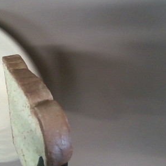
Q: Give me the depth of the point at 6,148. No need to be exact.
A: 42 cm
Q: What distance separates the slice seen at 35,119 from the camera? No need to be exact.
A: 15 cm
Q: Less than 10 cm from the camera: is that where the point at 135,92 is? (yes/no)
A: No
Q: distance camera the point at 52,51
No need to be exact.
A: 35 cm
